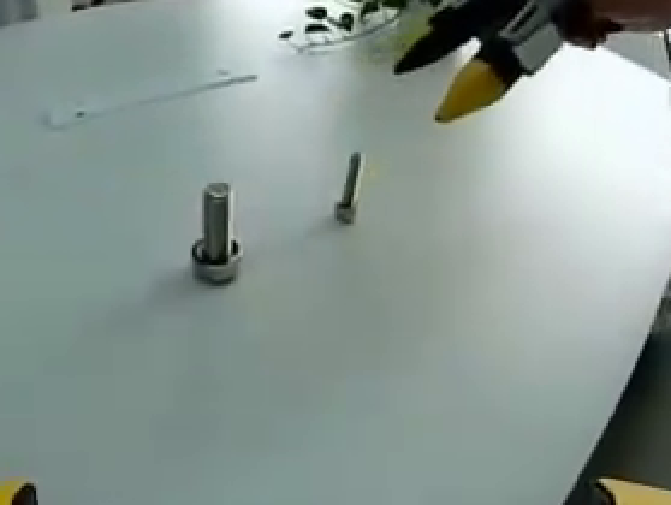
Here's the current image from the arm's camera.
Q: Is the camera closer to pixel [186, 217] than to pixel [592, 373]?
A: No
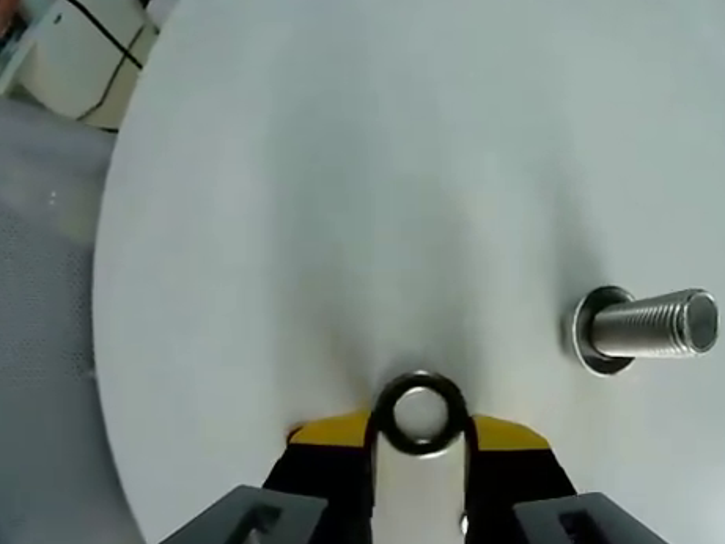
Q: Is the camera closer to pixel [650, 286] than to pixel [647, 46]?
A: Yes
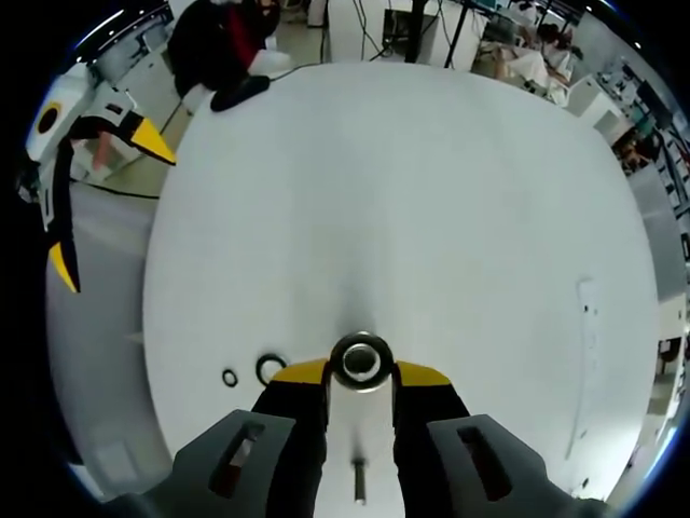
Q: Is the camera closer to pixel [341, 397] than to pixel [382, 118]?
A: Yes
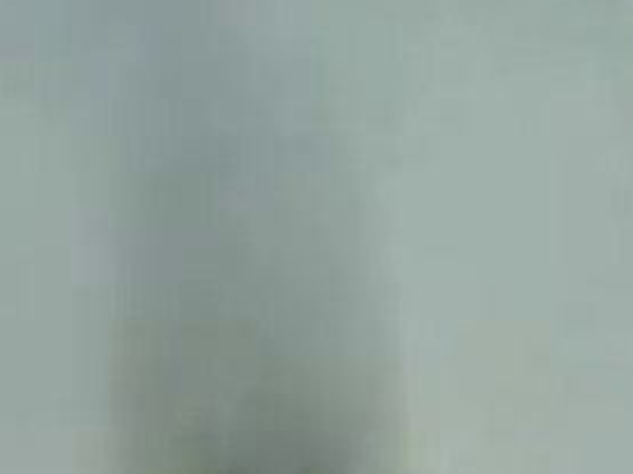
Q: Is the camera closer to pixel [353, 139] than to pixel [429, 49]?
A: Yes
